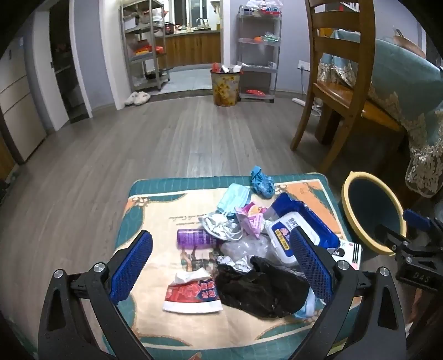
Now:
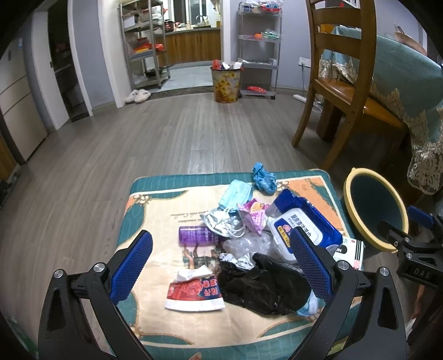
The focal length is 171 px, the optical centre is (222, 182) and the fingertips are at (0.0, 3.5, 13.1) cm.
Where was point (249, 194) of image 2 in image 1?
[247, 197]
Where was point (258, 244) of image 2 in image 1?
[255, 247]
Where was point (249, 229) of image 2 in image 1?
[247, 233]
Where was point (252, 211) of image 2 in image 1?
[250, 214]
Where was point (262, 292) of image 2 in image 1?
[259, 295]
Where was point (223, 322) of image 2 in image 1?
[221, 324]
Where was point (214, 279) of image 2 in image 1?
[212, 281]
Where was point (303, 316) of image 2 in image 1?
[300, 318]
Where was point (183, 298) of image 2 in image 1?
[181, 300]
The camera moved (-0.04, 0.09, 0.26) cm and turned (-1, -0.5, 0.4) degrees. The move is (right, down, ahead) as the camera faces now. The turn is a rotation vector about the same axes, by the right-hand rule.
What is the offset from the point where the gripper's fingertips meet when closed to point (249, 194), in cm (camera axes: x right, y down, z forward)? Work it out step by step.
Match in image 1: (247, 197)
Lens distortion: small
With the camera's turn undone = (247, 197) rotated by (1, 0.5, -0.4) degrees = (249, 194)
Disparity in x = 249 - 249 = 0 px, too small to triangulate
Estimated depth ≈ 32.9 cm
Right of the camera = (x - centre x) · depth / focal length = (249 - 222) · 32.9 / 171 = 5.2 cm
Down from the camera = (y - centre y) · depth / focal length = (194 - 182) · 32.9 / 171 = 2.3 cm
Offset = (right, down, depth) - fingertips = (5.2, 2.3, 32.9) - (0.0, 3.5, 13.1) = (5.2, -1.2, 19.8) cm
Would closing now pinch that exact spot? no
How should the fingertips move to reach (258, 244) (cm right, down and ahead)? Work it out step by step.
Match in image 1: (255, 247)
Lens distortion: small
With the camera's turn undone = (255, 247) rotated by (1, 0.5, -0.4) degrees = (257, 243)
Disparity in x = 257 - 258 = -1 px, too small to triangulate
Estimated depth ≈ 25.7 cm
Right of the camera ≈ 5.8 cm
Down from the camera ≈ 9.9 cm
Offset = (right, down, depth) - fingertips = (5.8, 9.9, 25.7) - (0.0, 3.5, 13.1) = (5.8, 6.4, 12.6) cm
Would closing now pinch that exact spot? no
